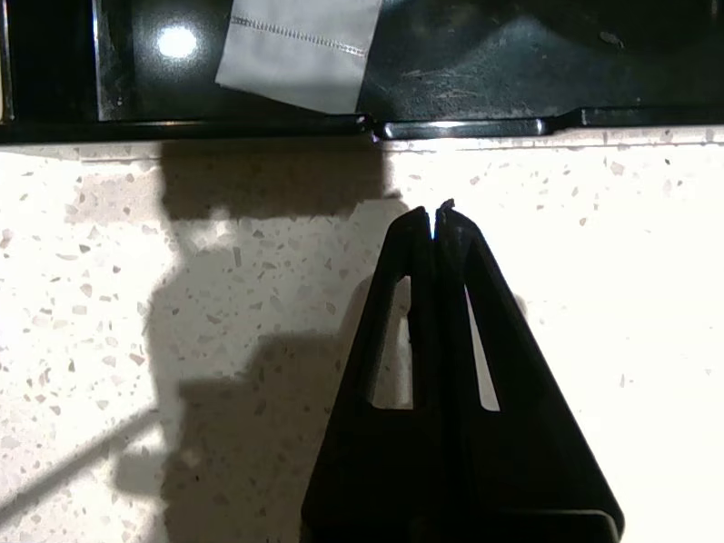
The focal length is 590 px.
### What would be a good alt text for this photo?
Black gripper above a speckled pale surface beside a shiny black object.

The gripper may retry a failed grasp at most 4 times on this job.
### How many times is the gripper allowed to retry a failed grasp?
At most 4 times

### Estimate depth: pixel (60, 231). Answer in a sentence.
It's about 0.184 m away.

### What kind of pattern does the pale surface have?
It is covered in scattered small grey and brownish flecks, like terrazzo.

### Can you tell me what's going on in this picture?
A black two-fingered gripper points down over a pale speckled surface with shadows on it, near a glossy black object with a piece of grey material on it.

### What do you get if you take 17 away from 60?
43

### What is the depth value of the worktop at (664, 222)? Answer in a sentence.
The camera is 0.181 m from the worktop at (664, 222).

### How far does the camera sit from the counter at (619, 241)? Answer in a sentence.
It's roughly 0.182 m from the lens.

